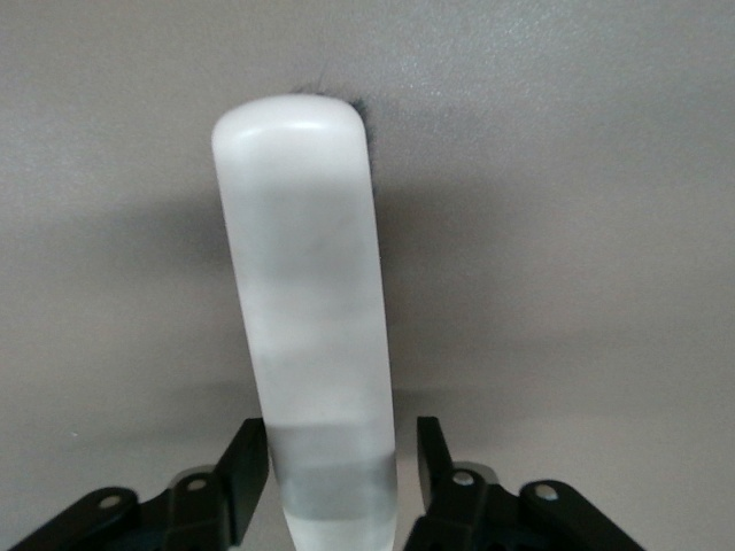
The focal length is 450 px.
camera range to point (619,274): 159 mm
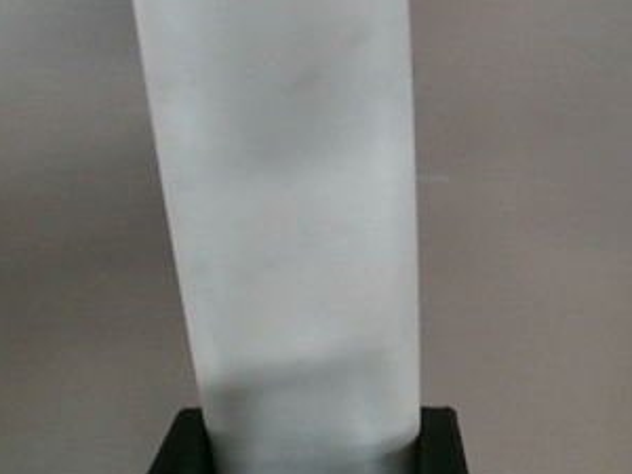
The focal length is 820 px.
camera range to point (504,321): 318 mm
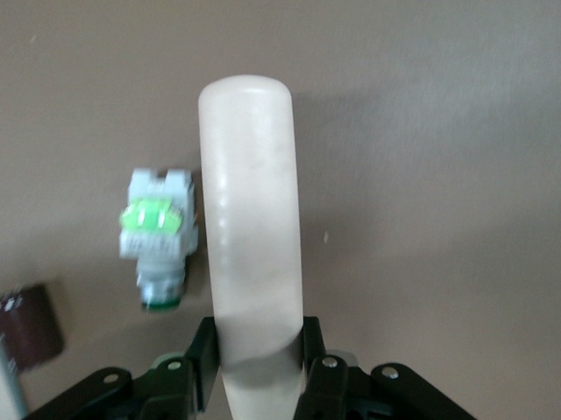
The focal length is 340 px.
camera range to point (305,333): 140 mm
